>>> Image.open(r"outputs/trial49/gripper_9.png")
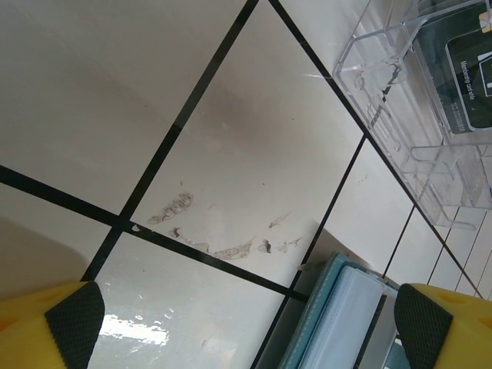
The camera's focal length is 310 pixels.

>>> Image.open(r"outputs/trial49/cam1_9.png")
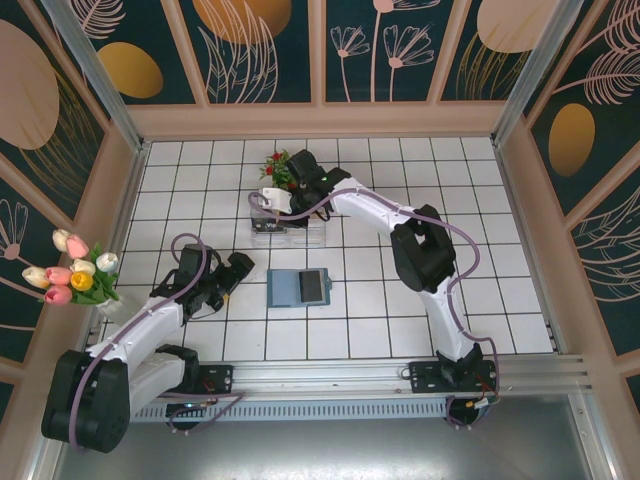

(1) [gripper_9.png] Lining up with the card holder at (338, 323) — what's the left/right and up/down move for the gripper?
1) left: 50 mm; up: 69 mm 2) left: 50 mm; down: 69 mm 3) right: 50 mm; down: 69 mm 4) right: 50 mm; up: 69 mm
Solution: 3
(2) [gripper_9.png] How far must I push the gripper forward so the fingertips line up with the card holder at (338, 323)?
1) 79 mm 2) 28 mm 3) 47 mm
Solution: 3
